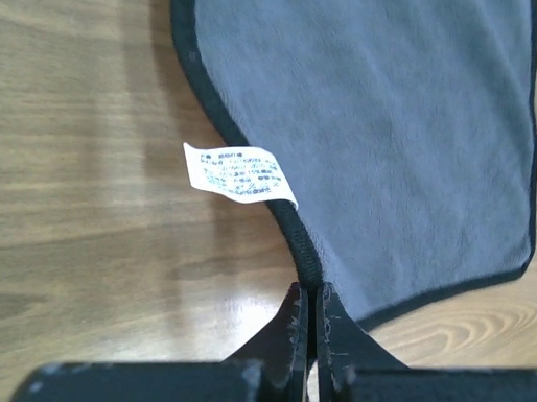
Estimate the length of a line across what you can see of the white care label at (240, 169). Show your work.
Actual span ≈ 2.0 cm
Edges: (238, 201), (243, 147)
Apparent span = √((243 − 238)² + (201 − 147)²) = 54 px
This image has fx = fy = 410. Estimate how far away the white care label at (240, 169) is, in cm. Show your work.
Distance = focal length × actual span ÷ apparent span = 410 × 2.0 ÷ 54 = 15.2 cm
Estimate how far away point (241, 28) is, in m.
0.194
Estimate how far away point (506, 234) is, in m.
0.307
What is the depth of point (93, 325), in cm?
17.4
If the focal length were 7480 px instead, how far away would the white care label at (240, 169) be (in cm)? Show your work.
Distance = focal length × actual span ÷ apparent span = 7480 × 2.0 ÷ 54 = 277.0 cm
